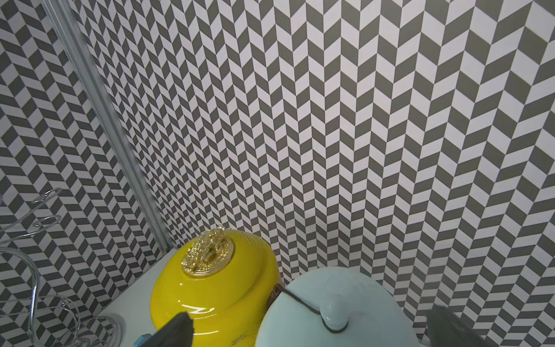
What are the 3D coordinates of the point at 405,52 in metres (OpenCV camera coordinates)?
(0.157, -0.138, 0.290)

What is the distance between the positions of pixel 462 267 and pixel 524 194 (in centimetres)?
14.4

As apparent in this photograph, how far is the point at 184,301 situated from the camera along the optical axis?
0.709ft

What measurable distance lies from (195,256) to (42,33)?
2.130ft

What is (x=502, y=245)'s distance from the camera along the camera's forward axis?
33.0 cm

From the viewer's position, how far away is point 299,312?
179mm

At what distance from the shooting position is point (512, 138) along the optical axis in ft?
0.90

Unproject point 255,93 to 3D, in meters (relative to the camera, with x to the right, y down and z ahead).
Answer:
(-0.035, -0.126, 0.418)

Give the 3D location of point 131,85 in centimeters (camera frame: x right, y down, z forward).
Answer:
(-33.5, -18.8, 58.0)

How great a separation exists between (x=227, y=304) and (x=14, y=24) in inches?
27.31

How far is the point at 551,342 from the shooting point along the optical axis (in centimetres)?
35.1

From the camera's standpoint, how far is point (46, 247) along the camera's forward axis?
0.63 m

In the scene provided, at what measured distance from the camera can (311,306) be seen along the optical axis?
179 millimetres

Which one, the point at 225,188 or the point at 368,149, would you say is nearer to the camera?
the point at 368,149

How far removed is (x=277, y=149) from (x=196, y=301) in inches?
11.13

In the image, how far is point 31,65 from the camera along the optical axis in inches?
21.90

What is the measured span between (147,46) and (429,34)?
49.1 cm

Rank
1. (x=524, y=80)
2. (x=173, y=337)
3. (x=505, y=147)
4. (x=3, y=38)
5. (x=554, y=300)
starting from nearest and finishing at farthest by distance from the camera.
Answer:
1. (x=173, y=337)
2. (x=524, y=80)
3. (x=505, y=147)
4. (x=554, y=300)
5. (x=3, y=38)

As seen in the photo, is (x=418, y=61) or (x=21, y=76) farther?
(x=21, y=76)

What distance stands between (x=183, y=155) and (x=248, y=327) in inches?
17.85

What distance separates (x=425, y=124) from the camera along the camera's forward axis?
0.31 m

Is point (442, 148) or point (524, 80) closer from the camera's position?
point (524, 80)

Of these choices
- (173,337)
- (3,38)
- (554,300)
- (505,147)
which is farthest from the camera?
(3,38)
